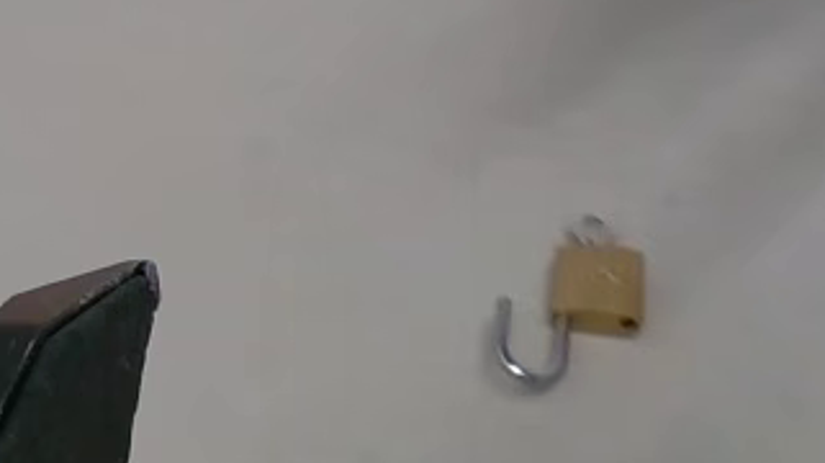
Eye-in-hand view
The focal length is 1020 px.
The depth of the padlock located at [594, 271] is 26.5 centimeters.
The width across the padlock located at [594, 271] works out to 2.4 centimeters.
